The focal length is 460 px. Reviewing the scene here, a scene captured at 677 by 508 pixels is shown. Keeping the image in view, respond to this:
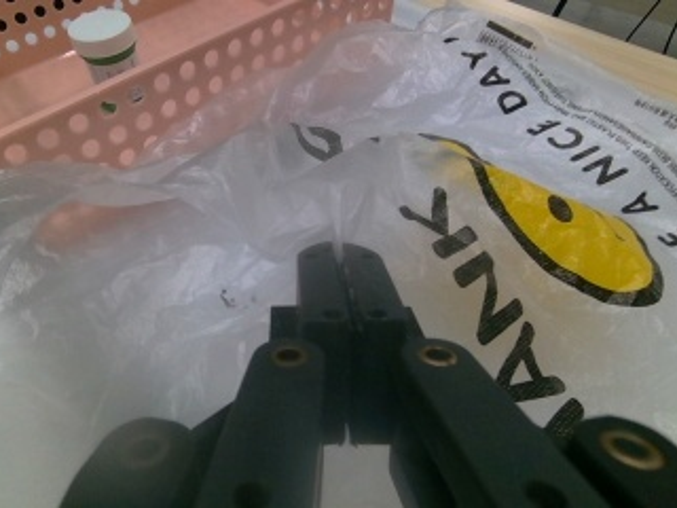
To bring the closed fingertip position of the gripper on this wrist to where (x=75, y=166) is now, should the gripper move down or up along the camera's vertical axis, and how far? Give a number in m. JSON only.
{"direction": "up", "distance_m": 0.049}

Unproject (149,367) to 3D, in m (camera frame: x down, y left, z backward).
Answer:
(0.051, 0.086, -0.201)

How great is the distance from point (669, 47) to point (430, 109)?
1.369 meters

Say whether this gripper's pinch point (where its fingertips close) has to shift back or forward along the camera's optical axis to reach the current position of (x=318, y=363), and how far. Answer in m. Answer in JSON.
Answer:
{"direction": "back", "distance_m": 0.043}

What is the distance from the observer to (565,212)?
0.749 feet

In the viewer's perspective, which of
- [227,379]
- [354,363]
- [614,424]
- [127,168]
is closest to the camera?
[614,424]

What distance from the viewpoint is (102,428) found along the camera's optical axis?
0.184m

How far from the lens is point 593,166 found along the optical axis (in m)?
0.261

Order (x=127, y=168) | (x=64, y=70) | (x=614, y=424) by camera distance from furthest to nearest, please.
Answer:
(x=64, y=70) > (x=127, y=168) > (x=614, y=424)

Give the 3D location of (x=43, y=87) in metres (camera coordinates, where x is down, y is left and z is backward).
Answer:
(-0.127, 0.225, -0.328)

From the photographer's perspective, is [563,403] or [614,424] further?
[563,403]

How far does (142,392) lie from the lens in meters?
0.195

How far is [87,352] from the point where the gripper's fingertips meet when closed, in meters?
0.152

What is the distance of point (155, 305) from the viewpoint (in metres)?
0.216

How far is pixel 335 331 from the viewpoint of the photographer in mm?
80

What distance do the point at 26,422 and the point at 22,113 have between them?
23.6 cm

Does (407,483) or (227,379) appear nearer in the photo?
(407,483)

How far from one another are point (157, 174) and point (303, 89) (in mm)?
102

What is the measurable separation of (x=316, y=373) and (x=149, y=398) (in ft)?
0.511

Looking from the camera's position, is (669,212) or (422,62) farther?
(422,62)

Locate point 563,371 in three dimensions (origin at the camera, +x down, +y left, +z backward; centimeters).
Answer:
(5.1, -9.6, -20.7)

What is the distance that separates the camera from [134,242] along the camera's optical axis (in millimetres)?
234

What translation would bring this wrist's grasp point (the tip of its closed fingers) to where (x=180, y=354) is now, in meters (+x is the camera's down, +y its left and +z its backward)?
(0.039, 0.070, -0.091)

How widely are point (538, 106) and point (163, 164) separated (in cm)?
21.4

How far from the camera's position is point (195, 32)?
0.375 metres

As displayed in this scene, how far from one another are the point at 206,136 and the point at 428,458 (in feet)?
0.742

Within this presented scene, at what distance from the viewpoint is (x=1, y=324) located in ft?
0.687
